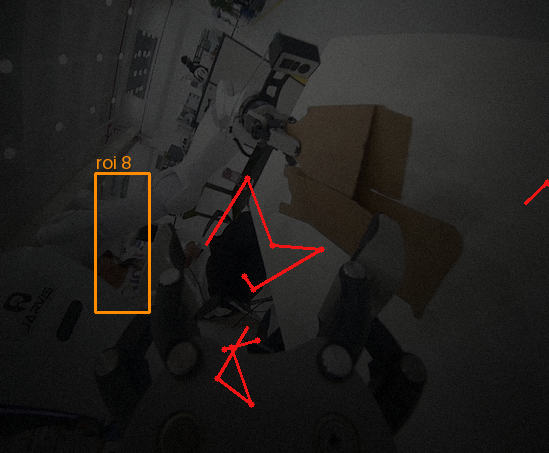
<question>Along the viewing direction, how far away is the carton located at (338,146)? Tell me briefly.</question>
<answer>Approximately 0.21m.</answer>
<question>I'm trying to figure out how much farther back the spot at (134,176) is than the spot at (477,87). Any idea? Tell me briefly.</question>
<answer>Just about 5.52m.</answer>
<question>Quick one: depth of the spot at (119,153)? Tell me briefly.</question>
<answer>It's 5.73m away.</answer>
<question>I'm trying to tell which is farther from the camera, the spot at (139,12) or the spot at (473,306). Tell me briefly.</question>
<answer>Looks like the spot at (139,12).</answer>
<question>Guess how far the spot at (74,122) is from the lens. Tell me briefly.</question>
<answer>4.81m.</answer>
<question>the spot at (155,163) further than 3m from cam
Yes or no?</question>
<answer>yes</answer>
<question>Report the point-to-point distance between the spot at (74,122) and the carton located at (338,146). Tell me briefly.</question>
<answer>I'd say 7.14m.</answer>
